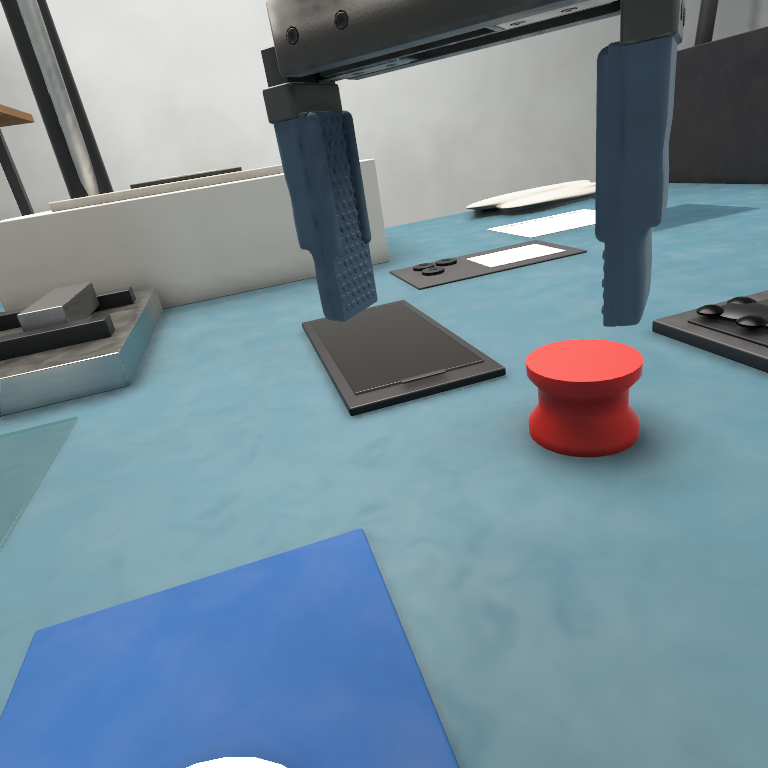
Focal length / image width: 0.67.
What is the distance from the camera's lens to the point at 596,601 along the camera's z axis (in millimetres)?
230

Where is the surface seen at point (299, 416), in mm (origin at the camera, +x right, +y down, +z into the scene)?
(-71, 27, 443)

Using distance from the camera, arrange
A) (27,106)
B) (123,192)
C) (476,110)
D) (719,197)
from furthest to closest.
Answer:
(476,110)
(27,106)
(719,197)
(123,192)

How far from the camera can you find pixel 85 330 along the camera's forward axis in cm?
61.1

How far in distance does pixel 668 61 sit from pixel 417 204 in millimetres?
2582

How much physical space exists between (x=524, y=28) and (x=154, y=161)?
7.949ft

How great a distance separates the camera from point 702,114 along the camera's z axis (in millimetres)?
1239

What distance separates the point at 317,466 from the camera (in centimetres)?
36.6

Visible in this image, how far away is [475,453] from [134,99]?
2.375 meters

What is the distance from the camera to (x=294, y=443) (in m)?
0.401

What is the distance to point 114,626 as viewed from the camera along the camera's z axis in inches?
10.03

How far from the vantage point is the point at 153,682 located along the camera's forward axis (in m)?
0.223

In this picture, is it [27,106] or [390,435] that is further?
[27,106]

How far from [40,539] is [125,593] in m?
0.101

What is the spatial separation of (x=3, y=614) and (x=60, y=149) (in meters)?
1.215

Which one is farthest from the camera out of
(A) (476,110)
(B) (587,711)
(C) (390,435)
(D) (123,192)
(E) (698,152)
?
(A) (476,110)

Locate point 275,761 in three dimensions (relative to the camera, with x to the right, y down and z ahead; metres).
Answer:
(-0.038, 0.133, 0.185)

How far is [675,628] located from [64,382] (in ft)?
1.890

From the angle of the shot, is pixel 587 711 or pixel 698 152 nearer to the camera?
pixel 587 711

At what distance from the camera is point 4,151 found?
64.71 inches

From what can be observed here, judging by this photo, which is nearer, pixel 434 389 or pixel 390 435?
pixel 390 435

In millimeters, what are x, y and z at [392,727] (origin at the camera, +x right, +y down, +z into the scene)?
(3, 124, 190)

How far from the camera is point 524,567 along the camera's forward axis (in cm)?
25.4
